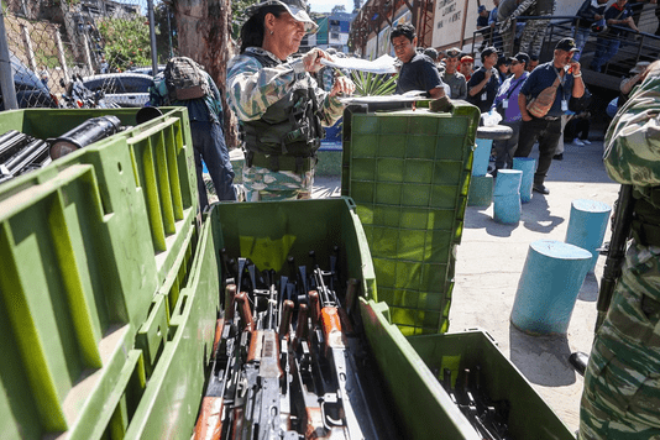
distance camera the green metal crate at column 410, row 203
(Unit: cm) 183.9 centimeters.
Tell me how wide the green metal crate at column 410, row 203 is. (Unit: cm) 49.8 centimeters.
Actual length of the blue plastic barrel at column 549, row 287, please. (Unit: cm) 45.3 centimeters.
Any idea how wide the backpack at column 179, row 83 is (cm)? 35.5 centimeters.
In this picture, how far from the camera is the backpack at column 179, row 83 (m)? 2.760 meters.
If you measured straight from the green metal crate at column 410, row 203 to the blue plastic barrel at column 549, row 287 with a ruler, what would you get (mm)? 876 millimeters.
